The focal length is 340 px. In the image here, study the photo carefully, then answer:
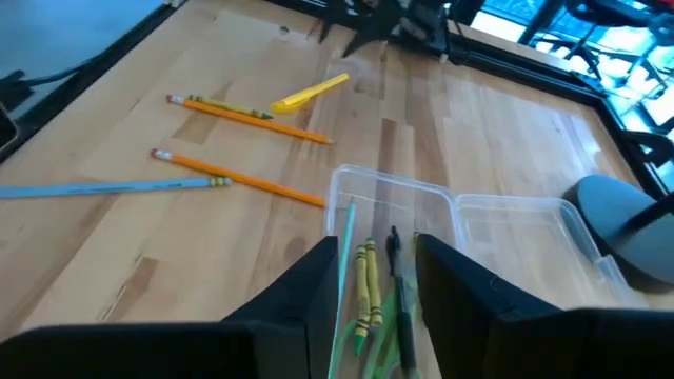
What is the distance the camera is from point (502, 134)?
49.7cm

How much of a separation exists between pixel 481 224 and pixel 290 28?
0.401m

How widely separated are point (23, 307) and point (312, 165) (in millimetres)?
247

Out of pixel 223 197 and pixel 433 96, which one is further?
pixel 433 96

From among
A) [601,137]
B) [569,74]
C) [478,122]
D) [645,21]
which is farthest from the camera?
[645,21]

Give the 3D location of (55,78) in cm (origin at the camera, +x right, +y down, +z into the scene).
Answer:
(-27.9, -10.8, 32.7)

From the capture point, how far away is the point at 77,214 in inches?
10.47

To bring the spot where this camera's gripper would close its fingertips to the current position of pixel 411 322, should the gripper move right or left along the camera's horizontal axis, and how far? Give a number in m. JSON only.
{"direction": "right", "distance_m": 0.043}

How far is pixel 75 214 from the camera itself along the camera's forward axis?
26.5cm

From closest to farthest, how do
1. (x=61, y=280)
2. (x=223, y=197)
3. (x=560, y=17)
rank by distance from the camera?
(x=61, y=280)
(x=223, y=197)
(x=560, y=17)

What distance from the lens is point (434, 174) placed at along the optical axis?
405 mm

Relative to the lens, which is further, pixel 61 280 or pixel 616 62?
pixel 616 62

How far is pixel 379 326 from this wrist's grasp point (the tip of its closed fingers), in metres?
0.169

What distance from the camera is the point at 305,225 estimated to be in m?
0.314

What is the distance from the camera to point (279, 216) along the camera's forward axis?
313 millimetres

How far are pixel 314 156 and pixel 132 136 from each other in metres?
0.178

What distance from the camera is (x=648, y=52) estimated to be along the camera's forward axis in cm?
299.5

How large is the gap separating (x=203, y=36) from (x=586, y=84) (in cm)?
67.6

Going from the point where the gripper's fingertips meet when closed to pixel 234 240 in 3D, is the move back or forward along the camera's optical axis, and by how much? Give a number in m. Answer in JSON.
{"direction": "forward", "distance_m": 0.177}

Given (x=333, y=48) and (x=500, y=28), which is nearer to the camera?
(x=333, y=48)

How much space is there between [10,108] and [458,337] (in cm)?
37.5

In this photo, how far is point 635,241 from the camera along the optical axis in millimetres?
378

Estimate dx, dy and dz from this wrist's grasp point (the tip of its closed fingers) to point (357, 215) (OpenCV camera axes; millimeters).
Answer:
(2, 5, 224)

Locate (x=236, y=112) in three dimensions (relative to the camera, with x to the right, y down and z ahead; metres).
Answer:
(-0.119, -0.087, 0.378)

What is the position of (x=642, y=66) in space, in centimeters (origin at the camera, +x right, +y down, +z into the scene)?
(267.5, -111.0, 303.9)

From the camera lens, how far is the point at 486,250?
35.2cm

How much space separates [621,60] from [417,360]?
398.3cm
